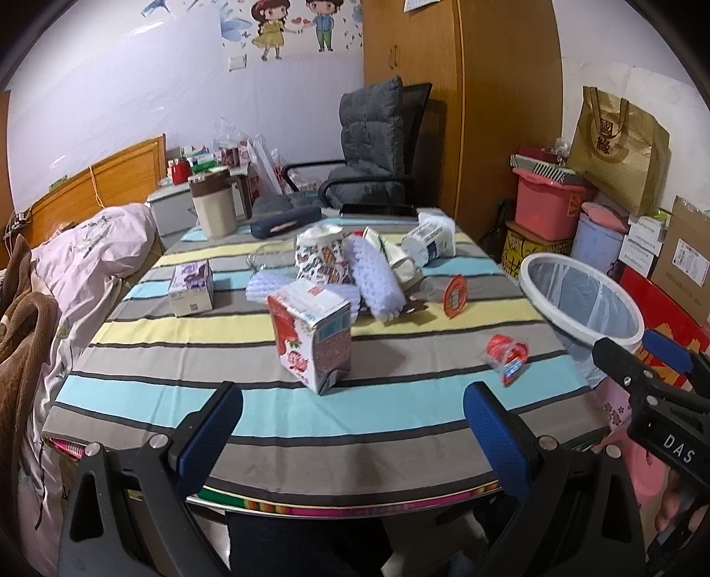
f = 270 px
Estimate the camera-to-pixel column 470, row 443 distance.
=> Somewhere near 159 mm.
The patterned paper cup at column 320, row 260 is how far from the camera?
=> I'd estimate 268 mm.
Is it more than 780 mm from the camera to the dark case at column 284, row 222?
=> no
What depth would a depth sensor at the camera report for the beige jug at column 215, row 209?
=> Its depth is about 444 mm.
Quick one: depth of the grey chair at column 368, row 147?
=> 708 mm or so.
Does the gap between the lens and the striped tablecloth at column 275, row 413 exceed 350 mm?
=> no
